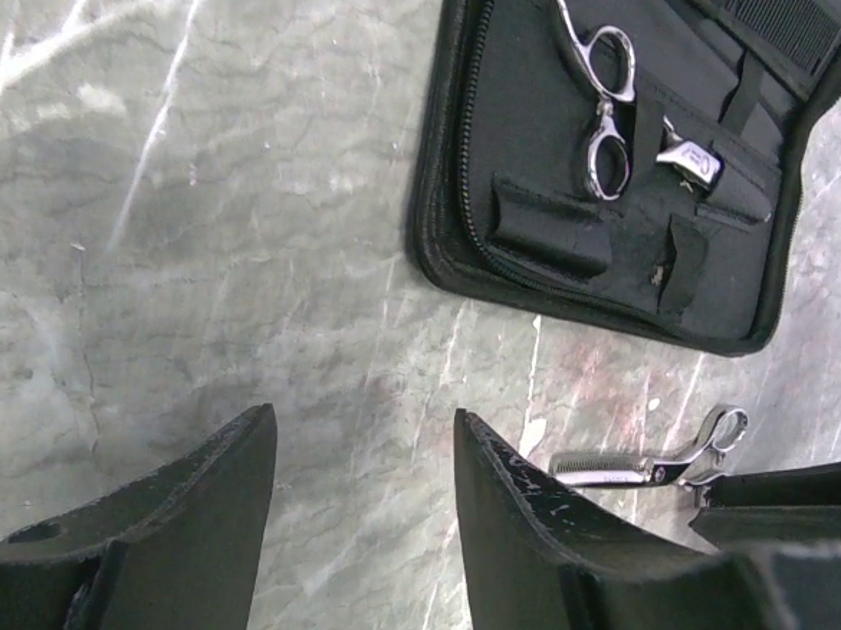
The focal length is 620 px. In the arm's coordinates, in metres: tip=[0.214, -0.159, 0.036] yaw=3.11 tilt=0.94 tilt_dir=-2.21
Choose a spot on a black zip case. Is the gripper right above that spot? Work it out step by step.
Black zip case: pixel (656, 265)
Spot straight below the gripper: (308, 400)
Error right in the image ≈ 0.146 m
Error up in the image ≈ 0.037 m
Image right, in the arm's axes = (cos(yaw), sin(yaw)) = (cos(3.11), sin(3.11)) = (-1.000, 0.032)
Image up, in the arm's axes = (-sin(yaw), cos(yaw)) = (-0.032, -1.000)
Move = error right · image right + error up · image up = 0.146 · (-1.000, 0.032) + 0.037 · (-0.032, -1.000) = (-0.147, -0.032) m
Goal = tip + move = (0.214, -0.159) + (-0.147, -0.032) = (0.067, -0.191) m
Length of the move = √((-0.147)² + (-0.032)²) = 0.150 m
Lined up (within 0.02 m)? 0.150 ≥ 0.02, so no
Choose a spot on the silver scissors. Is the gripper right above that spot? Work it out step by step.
Silver scissors: pixel (689, 468)
Spot straight below the gripper: (308, 400)
Error right in the image ≈ 0.212 m
Error up in the image ≈ -0.064 m
Image right, in the arm's axes = (cos(yaw), sin(yaw)) = (cos(3.11), sin(3.11)) = (-1.000, 0.032)
Image up, in the arm's axes = (-sin(yaw), cos(yaw)) = (-0.032, -1.000)
Move = error right · image right + error up · image up = 0.212 · (-1.000, 0.032) + (-0.064) · (-0.032, -1.000) = (-0.210, 0.071) m
Goal = tip + move = (0.214, -0.159) + (-0.210, 0.071) = (0.004, -0.088) m
Length of the move = √((-0.210)² + 0.071²) = 0.222 m
Lined up (within 0.02 m)? 0.222 ≥ 0.02, so no
